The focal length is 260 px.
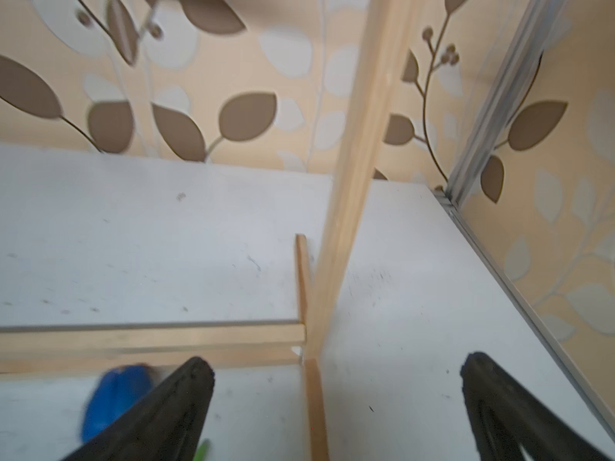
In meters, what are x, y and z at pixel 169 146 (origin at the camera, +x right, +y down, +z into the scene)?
(-0.228, -0.133, 0.455)

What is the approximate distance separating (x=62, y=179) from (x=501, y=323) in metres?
0.63

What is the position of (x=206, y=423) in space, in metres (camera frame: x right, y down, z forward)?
(-0.072, 0.131, 0.200)

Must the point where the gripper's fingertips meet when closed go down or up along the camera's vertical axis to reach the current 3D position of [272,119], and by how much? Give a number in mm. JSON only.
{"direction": "up", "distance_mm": 221}

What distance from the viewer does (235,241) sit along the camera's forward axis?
35.0 cm

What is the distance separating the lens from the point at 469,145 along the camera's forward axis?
17.87 inches

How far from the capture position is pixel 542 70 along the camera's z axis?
356 millimetres

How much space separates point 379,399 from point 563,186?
361 millimetres

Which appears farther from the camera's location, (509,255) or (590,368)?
(509,255)

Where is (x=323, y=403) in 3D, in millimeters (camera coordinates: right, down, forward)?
(14, 130, 210)

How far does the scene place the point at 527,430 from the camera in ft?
0.20

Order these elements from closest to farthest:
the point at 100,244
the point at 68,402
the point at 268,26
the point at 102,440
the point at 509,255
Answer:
1. the point at 102,440
2. the point at 68,402
3. the point at 100,244
4. the point at 268,26
5. the point at 509,255

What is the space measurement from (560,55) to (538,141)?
0.11 metres

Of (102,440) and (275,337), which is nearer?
(102,440)

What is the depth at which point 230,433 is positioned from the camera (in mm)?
196

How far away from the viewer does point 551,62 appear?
0.34 metres

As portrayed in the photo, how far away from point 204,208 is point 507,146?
50.9 centimetres

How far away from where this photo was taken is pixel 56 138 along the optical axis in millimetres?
448

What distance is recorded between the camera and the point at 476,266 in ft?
1.18

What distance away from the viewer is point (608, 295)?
0.867ft

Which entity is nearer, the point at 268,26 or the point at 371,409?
the point at 371,409

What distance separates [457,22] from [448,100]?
0.10 m

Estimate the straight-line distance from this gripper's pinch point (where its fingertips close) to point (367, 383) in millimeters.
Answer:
157

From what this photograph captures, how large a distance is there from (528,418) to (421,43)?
453 millimetres

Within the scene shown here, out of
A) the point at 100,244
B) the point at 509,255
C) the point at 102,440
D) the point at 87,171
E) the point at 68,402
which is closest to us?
the point at 102,440

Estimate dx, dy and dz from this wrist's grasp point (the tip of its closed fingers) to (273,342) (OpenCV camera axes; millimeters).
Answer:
(-37, 38, 123)

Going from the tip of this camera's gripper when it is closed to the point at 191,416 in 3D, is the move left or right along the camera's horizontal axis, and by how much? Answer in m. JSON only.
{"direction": "left", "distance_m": 0.049}
